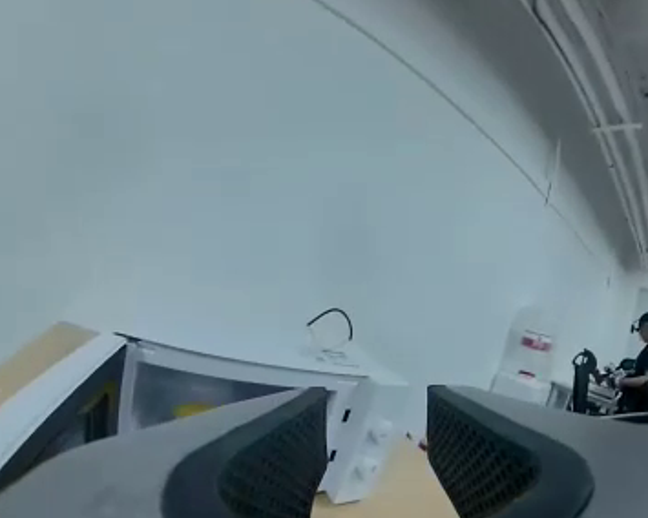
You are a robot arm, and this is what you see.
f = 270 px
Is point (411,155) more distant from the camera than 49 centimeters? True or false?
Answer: True.
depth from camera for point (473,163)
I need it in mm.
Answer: Somewhere near 1189 millimeters.
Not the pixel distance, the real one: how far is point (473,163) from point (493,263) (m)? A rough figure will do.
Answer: That's roughly 0.55 meters.
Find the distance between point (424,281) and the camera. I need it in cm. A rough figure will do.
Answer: It's roughly 113 centimeters from the lens.
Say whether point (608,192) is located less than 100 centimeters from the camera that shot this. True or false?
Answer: False.
